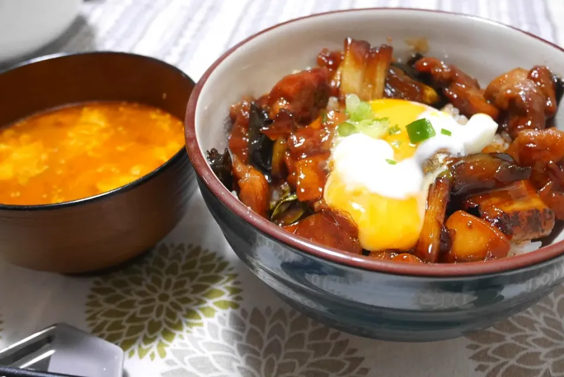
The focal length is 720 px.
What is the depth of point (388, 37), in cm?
28.9
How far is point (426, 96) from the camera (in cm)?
27.7
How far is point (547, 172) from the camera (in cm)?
24.0
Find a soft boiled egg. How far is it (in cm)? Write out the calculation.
Position in the image: (394, 166)
Endpoints: (349, 217), (441, 111)
Size in pixels = √((441 − 349)² + (217 − 111)²) = 140 px
True size ≈ 4.6 cm
Depth = focal length × true size / size in pixels = 720 × 4.6 / 140 = 23.7 cm
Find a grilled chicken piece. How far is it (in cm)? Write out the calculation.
Position in the image: (457, 87)
Endpoints: (420, 58), (496, 119)
Size in pixels = √((496 − 420)² + (119 − 58)²) = 97 px
True size ≈ 3.7 cm
Depth = focal length × true size / size in pixels = 720 × 3.7 / 97 = 27.5 cm
